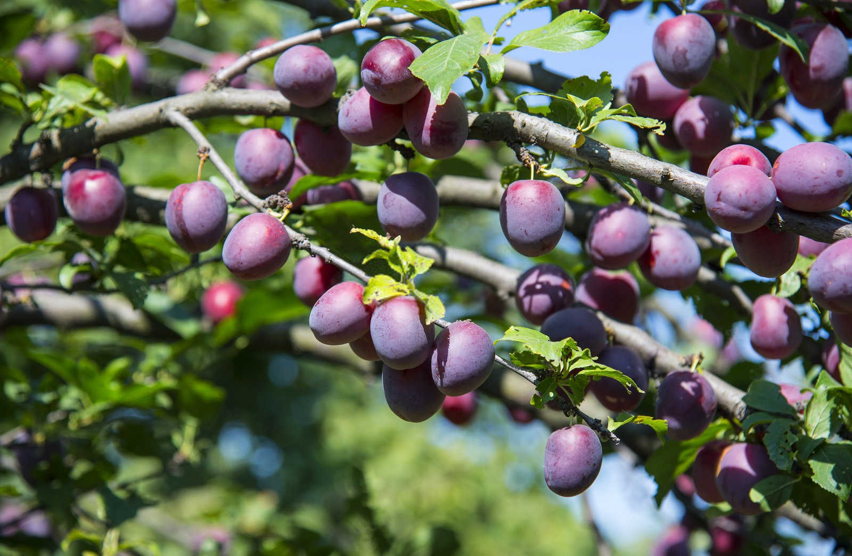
In the real scene, the dark purple plum at pixel 532,216 and the green leaf at pixel 563,33 are separated by 0.11 metres, point to point.
From one end to the other, the green leaf at pixel 563,33 is roughly 0.06 metres.
The breadth of the dark purple plum at pixel 532,216 is about 0.03 metres.
